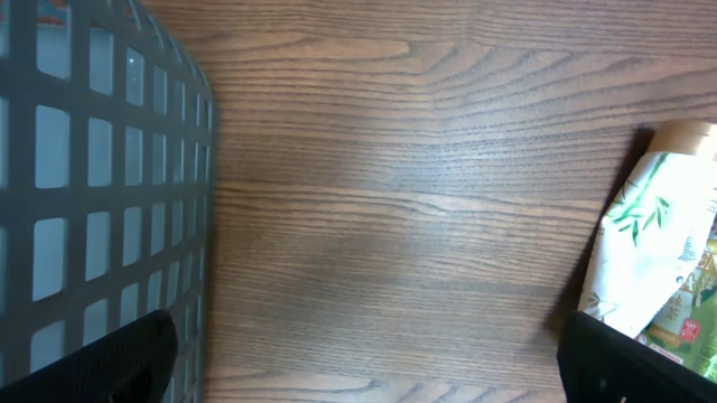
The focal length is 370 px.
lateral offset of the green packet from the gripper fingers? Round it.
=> Something like 0.24 m right.
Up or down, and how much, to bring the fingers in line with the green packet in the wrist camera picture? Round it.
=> Nudge it 0.14 m down.
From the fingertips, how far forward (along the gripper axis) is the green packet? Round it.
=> The green packet: 0.13 m.
